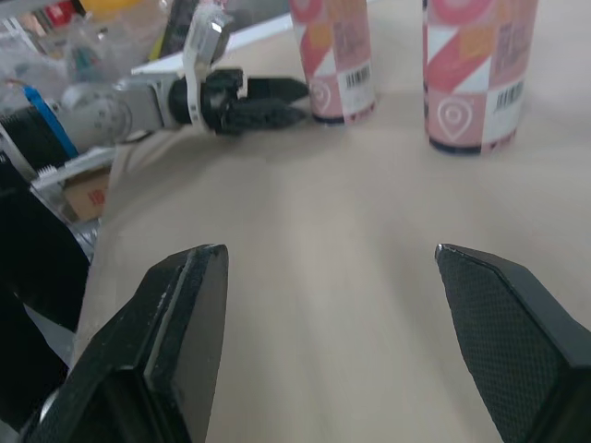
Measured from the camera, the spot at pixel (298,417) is 16.3 cm away.
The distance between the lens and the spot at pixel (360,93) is 33.0 cm.
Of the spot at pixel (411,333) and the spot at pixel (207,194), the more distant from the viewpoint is the spot at pixel (207,194).
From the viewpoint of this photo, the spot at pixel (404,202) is 24.7 cm away.
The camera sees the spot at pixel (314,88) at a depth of 33.0 cm.
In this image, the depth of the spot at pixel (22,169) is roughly 32.6 cm.
